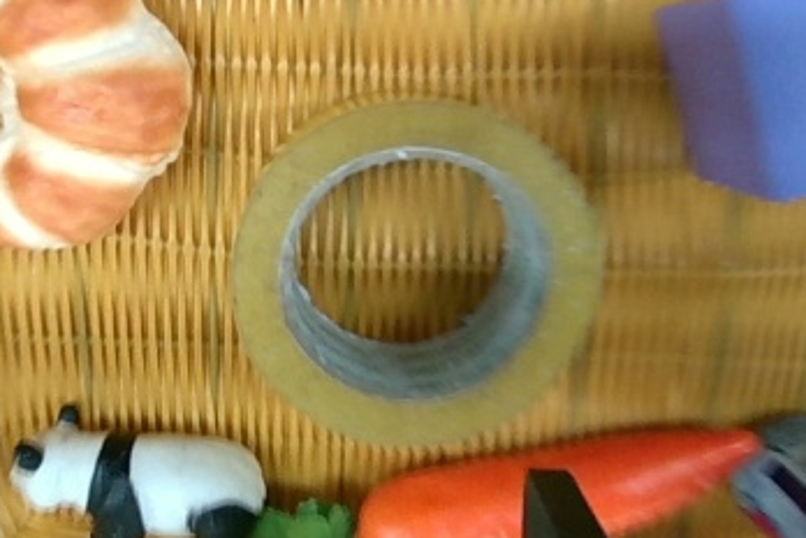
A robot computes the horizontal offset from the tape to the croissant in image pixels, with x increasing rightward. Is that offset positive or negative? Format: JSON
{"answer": "negative"}
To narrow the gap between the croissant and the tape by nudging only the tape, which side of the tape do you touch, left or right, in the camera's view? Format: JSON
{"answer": "right"}
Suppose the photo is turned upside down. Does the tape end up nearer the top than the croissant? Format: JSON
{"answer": "yes"}
